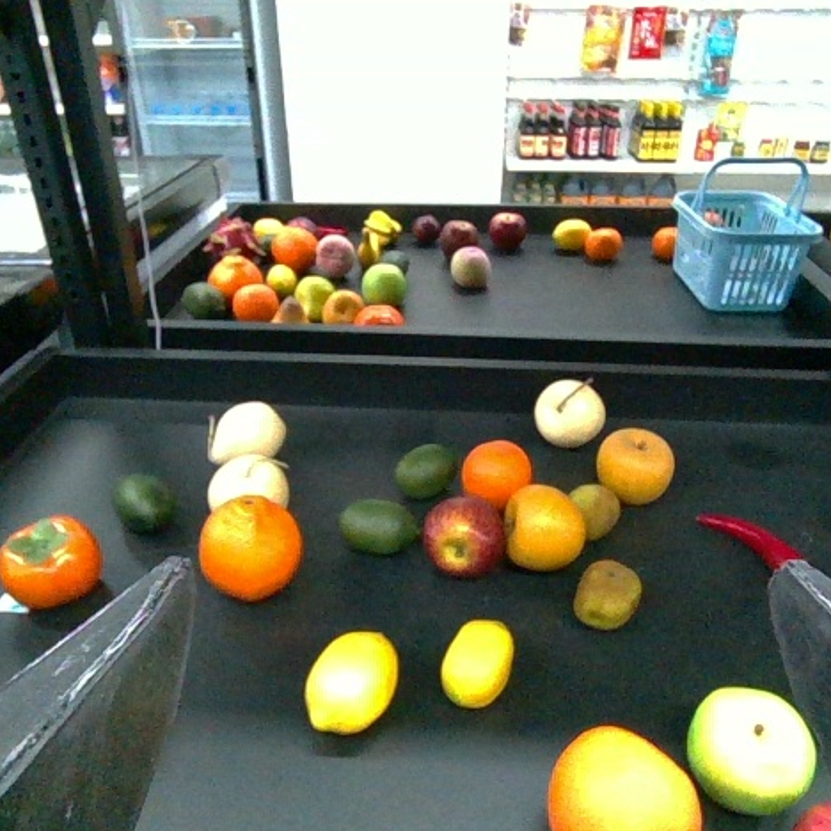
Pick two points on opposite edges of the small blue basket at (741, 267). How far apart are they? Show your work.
Actual span ≈ 27.6 cm
Edge pixels: (677, 235), (821, 235)
Span in the image = 821 - 677 = 144 px
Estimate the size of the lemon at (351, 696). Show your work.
Actual span ≈ 7.6 cm
Edge pixels: (351, 633), (351, 732)
Span in the image = 732 - 633 = 99 px
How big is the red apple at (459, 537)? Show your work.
Actual span ≈ 7.9 cm
Edge pixels: (423, 537), (505, 537)
Span in the image = 505 - 423 = 82 px
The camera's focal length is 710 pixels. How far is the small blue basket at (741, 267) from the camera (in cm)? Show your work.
Depth = focal length * actual span / span in the image = 710 * 27.6 / 144 = 136.1 cm
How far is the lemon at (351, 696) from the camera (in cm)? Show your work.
Depth = focal length * actual span / span in the image = 710 * 7.6 / 99 = 54.5 cm
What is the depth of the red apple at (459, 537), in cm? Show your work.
Depth = focal length * actual span / span in the image = 710 * 7.9 / 82 = 68.4 cm
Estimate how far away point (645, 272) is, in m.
1.546
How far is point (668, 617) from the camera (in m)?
0.661
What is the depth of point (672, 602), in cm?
67.7
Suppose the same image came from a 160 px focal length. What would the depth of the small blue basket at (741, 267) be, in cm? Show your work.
Depth = focal length * actual span / span in the image = 160 * 27.6 / 144 = 30.7 cm
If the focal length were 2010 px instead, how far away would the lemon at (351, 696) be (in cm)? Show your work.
Depth = focal length * actual span / span in the image = 2010 * 7.6 / 99 = 154.3 cm
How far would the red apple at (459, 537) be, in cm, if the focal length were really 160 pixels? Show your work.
Depth = focal length * actual span / span in the image = 160 * 7.9 / 82 = 15.4 cm
